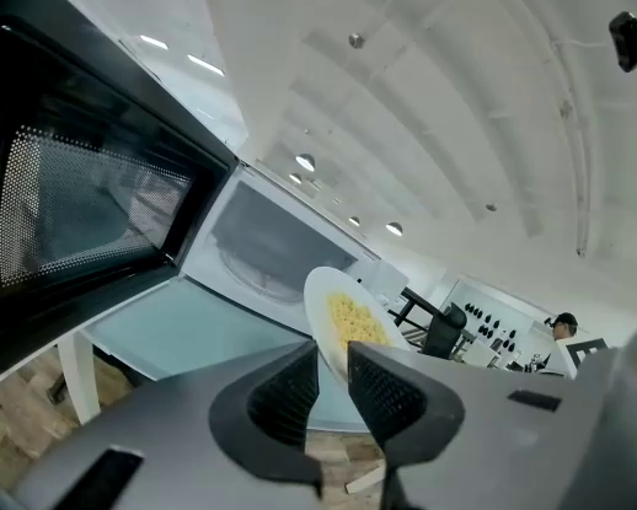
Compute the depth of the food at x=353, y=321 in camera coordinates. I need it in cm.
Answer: About 15.7 centimetres
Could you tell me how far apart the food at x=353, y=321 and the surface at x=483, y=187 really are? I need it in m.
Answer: About 4.379 metres
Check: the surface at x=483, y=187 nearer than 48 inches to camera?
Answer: No
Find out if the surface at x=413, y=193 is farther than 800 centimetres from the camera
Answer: No
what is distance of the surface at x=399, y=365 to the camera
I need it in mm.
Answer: About 75 millimetres
